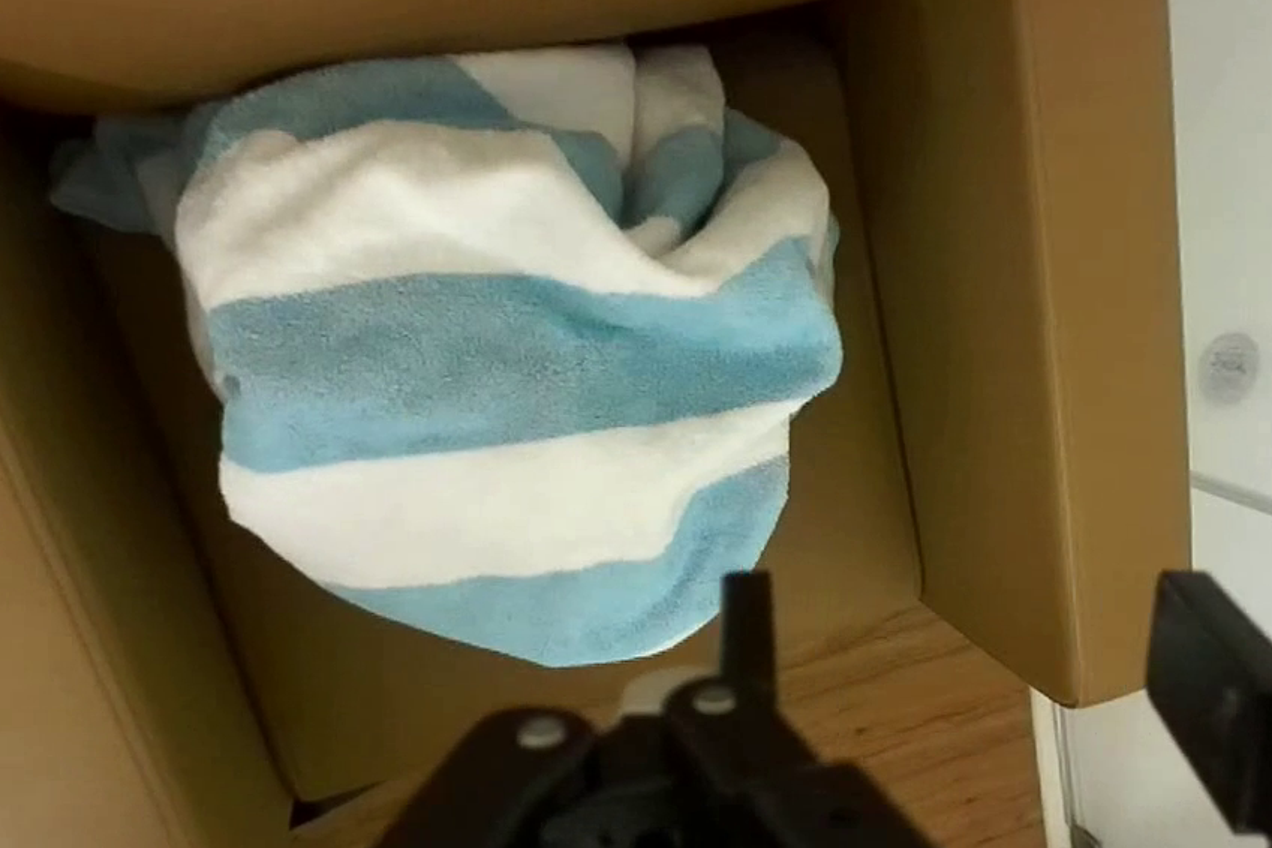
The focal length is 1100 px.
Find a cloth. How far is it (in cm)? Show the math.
Location: (511, 366)
Edges: (209, 381), (841, 339)
Span in the image = sqrt((841 - 209)^2 + (381 - 339)^2) = 633 px
Physical span: about 33.3 cm
Depth = focal length * physical span / span in the image = 1100 * 33.3 / 633 = 57.9 cm
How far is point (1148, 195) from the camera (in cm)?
68.1
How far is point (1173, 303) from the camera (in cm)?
71.3
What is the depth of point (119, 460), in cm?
64.9
